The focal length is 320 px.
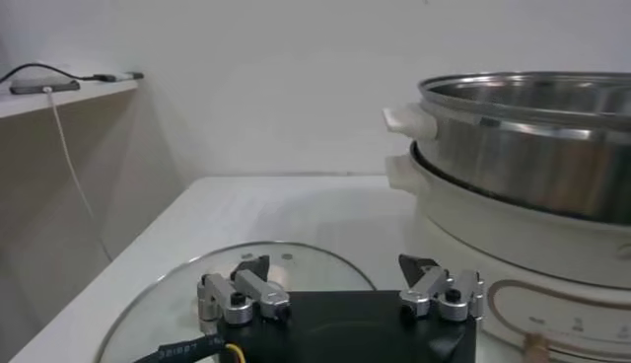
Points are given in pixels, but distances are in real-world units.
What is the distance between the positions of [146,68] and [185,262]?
1.385 ft

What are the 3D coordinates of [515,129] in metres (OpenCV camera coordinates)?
(0.137, -0.038, 0.225)

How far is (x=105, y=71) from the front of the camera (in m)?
0.639

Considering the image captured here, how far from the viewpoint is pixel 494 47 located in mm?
578

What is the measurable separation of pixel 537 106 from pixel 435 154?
21.9 centimetres

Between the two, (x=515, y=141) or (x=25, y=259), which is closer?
(x=515, y=141)

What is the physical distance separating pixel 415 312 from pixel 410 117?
0.207 metres

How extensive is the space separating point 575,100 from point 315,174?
45.2cm

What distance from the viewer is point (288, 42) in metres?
0.599

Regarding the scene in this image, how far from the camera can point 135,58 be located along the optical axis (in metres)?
0.626

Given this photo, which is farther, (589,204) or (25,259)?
(25,259)

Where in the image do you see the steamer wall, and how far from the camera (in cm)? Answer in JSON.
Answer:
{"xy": [532, 148], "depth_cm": 22.1}

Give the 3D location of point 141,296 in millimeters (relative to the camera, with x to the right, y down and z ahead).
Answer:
(-202, 127, 366)

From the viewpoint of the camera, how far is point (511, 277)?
261 mm

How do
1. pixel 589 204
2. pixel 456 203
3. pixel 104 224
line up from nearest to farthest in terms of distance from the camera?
pixel 589 204, pixel 456 203, pixel 104 224

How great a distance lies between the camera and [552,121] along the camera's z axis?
208 millimetres

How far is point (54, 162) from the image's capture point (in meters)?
0.717

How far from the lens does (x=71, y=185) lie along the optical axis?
0.740 metres
